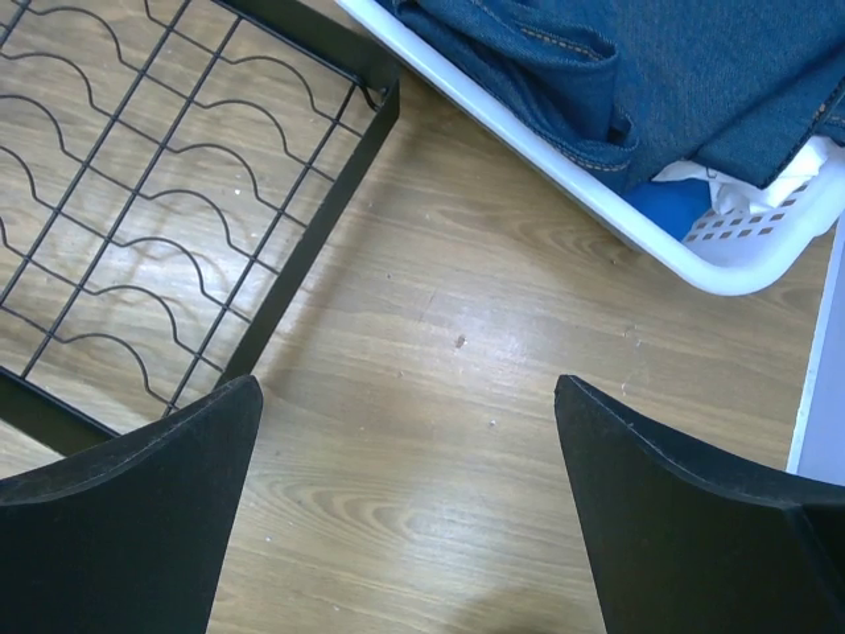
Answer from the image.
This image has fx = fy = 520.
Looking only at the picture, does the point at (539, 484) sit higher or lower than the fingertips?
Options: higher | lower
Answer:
lower
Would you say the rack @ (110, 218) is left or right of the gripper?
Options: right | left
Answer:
left
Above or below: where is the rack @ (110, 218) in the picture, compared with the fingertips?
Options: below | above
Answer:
above
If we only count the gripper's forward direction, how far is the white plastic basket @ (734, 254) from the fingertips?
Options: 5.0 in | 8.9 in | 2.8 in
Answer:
5.0 in
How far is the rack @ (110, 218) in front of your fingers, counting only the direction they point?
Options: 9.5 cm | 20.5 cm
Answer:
20.5 cm
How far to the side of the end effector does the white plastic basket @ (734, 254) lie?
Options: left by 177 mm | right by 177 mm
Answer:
right by 177 mm
